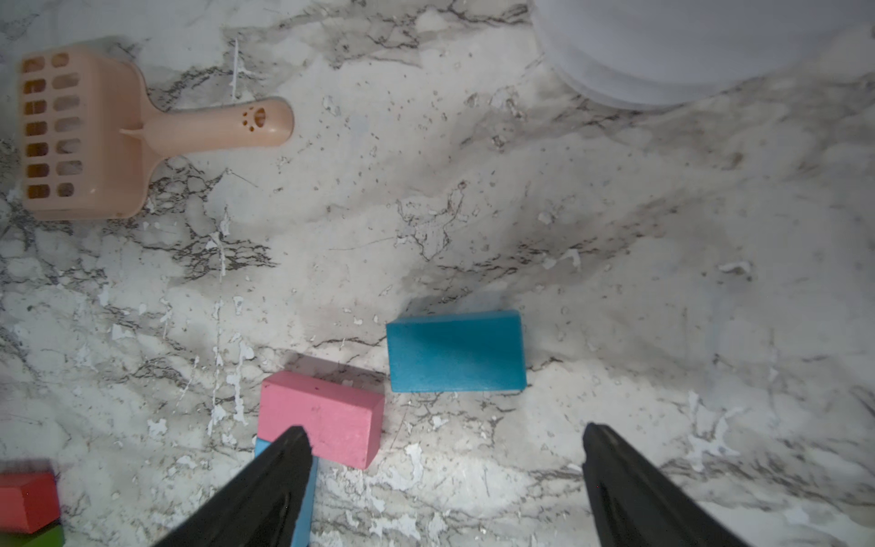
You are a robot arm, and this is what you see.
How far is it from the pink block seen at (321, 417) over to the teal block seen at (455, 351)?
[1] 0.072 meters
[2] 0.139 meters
[1] 0.072 meters
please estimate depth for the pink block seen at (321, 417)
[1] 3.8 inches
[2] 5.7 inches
[2] 5.7 inches
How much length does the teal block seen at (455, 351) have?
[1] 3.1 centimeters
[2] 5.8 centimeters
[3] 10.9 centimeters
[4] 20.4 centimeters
[2] 5.8 centimeters
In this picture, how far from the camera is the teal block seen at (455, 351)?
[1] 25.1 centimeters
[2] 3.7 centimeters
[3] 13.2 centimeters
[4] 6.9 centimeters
[3] 13.2 centimeters
